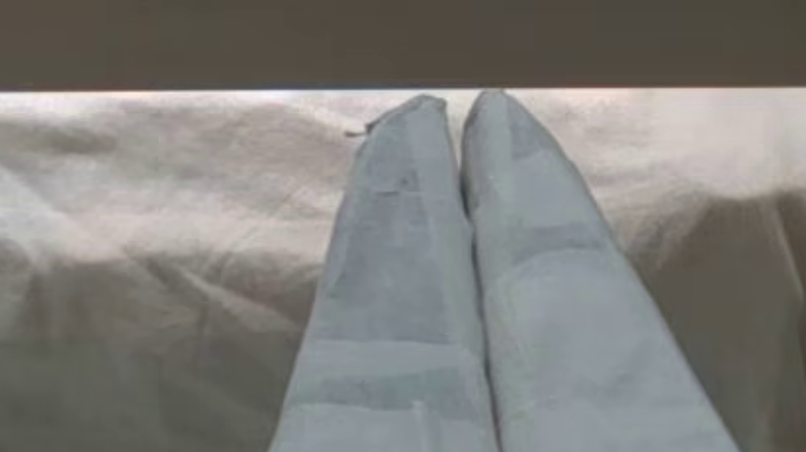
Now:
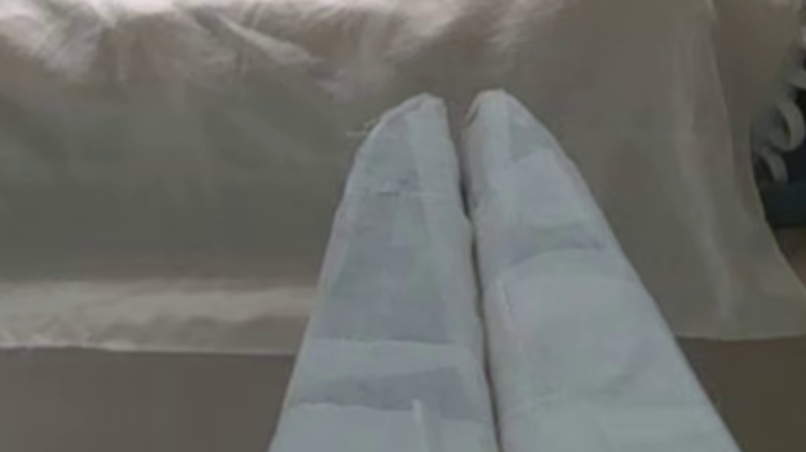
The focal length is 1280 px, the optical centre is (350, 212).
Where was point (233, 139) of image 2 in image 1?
[193, 414]
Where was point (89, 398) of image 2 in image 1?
out of view
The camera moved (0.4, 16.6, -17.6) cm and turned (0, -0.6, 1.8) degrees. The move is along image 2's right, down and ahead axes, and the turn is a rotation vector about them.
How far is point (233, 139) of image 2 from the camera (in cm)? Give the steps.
In image 1: (193, 414)
Lens distortion: small
Corrected for the turn = (193, 414) rotated by (0, 0.6, -1.8) degrees = (213, 418)
Disparity in y = 418 - 139 = 279 px
Pixels from centre = 418 - 212 = 206 px
Depth = (focal length · move down - pixels from centre · move ahead) / disparity = (1280 · 16.6 - 206 · (-17.6)) / 279 = (21248 - (-3625.6)) / 279 = 24873.6 / 279 = 89.2 cm
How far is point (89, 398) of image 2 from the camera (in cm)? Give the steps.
In image 1: out of view, so can't triangulate
Estimated depth ≈ 96.5 cm
